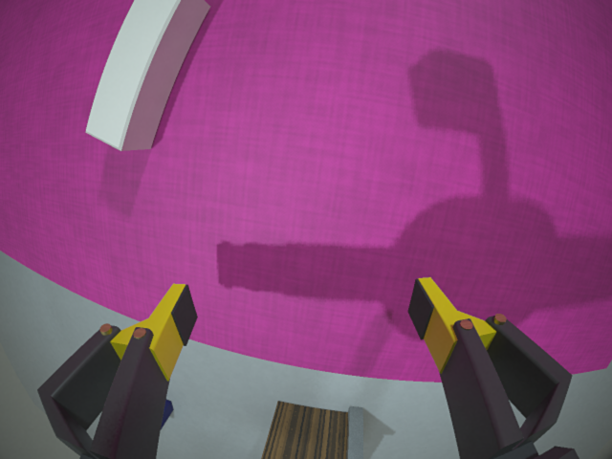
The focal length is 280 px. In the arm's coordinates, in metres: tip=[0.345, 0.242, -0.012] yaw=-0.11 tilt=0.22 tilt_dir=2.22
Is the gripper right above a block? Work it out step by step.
Block: pixel (143, 71)
Where the gripper would land: (309, 278)
Error right in the picture ≈ -0.064 m
Error up in the picture ≈ 0.098 m
Picture right, in the arm's axes = (cos(yaw), sin(yaw)) = (cos(-0.11), sin(-0.11)) = (0.994, -0.110)
Picture up, in the arm's axes = (-sin(yaw), cos(yaw)) = (0.110, 0.994)
Move = error right * picture right + error up * picture up = -0.064 * (0.994, -0.110) + 0.098 * (0.110, 0.994) = (-0.053, 0.104) m
Goal = tip + move = (0.345, 0.242) + (-0.053, 0.104) = (0.292, 0.346) m
Distance to move = sqrt((-0.053)^2 + 0.104^2) = 0.117 m
Lined up (within 0.02 m)? 0.117 >= 0.02, so no
